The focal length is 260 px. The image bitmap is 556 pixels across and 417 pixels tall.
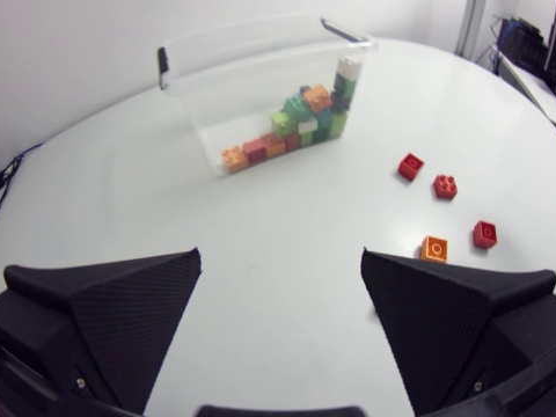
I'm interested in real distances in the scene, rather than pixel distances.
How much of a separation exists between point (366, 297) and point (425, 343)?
0.230 metres

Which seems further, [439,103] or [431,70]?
[431,70]

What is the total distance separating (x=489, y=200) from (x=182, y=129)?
1.894 feet

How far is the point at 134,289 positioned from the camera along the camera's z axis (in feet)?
0.219

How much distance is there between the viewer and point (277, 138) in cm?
37.5

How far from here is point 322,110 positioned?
366mm

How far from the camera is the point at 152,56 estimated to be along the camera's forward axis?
532 mm

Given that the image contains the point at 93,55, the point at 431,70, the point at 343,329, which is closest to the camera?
the point at 343,329

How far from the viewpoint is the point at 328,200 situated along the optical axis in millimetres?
359

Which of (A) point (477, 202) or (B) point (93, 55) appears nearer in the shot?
(A) point (477, 202)

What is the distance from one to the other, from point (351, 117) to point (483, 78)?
24.82 inches

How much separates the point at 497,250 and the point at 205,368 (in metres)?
0.421

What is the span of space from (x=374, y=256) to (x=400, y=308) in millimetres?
27

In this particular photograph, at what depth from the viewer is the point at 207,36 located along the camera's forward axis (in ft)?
1.123

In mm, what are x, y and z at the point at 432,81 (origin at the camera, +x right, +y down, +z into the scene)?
(419, -334, 558)

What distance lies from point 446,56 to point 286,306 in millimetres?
971

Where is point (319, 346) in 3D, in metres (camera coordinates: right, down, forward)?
(0.043, 0.149, 0.251)

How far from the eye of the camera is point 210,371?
23.8 cm

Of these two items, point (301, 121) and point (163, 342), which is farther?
point (301, 121)

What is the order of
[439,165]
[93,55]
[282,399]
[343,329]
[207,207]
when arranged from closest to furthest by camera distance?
[282,399] < [343,329] < [207,207] < [439,165] < [93,55]

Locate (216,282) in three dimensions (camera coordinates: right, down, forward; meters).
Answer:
(-0.074, 0.088, 0.299)

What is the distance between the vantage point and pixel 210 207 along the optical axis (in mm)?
361

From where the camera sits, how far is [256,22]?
0.354 metres
